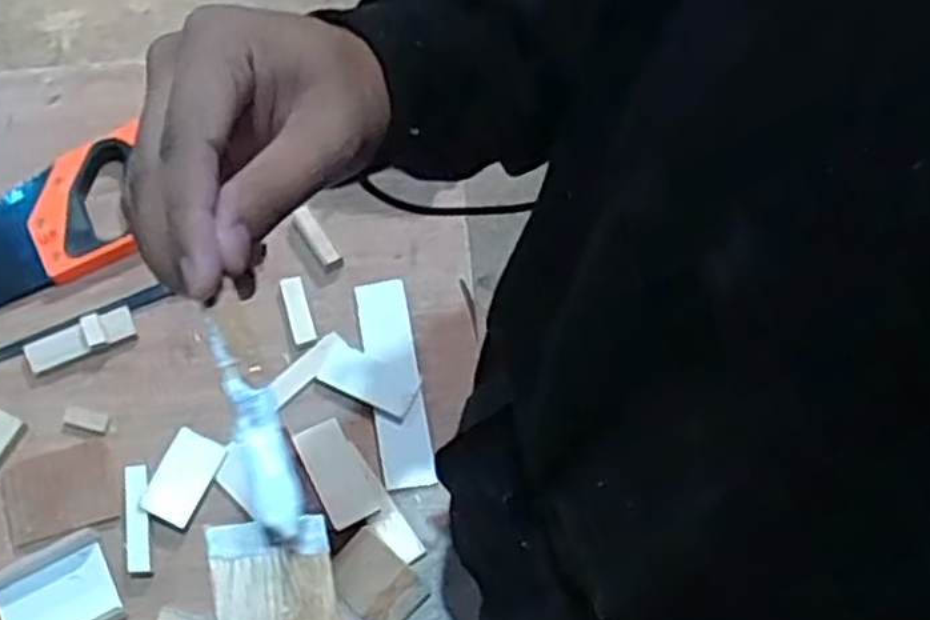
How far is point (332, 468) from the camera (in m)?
0.722
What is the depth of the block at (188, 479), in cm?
73.7
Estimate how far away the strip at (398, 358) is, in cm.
76.2
